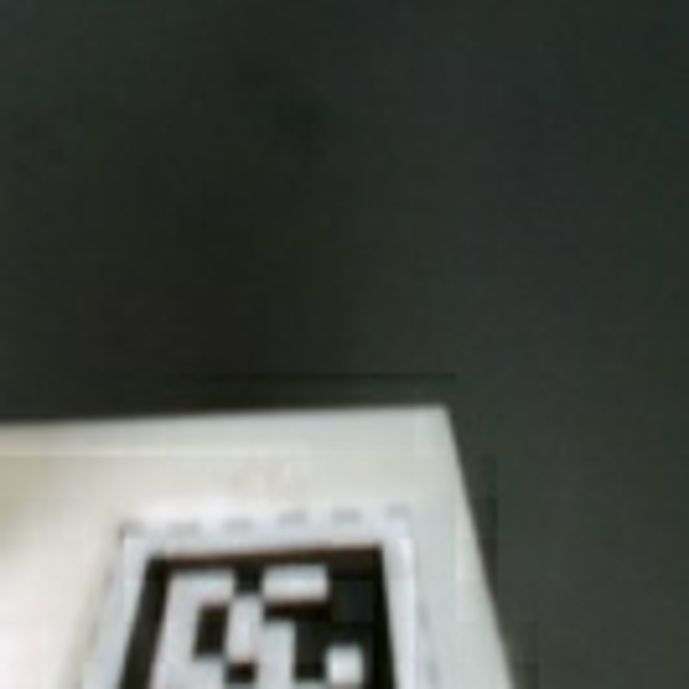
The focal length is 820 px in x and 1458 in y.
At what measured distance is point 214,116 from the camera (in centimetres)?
13.3

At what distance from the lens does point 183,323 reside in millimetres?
139

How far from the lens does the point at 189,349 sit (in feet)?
0.460

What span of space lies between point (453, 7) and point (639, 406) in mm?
52

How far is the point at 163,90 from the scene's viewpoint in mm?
132

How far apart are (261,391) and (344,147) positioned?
0.028 meters

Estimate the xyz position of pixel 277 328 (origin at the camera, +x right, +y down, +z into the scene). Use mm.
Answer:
(-12, -1, 140)

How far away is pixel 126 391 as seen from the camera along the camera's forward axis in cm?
14.1

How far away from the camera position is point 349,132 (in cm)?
13.4

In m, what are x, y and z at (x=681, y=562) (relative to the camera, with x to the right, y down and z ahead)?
(0.062, 0.022, 0.151)

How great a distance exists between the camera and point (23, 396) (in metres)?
0.141

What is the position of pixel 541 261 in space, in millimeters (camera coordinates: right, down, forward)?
(34, -8, 140)

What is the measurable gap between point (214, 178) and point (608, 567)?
3.20 inches

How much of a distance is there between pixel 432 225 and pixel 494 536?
0.035 m

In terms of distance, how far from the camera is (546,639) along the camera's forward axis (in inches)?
6.01

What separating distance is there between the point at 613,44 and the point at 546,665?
0.065 m

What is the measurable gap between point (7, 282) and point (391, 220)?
64 millimetres

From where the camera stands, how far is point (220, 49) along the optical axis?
13.1 centimetres
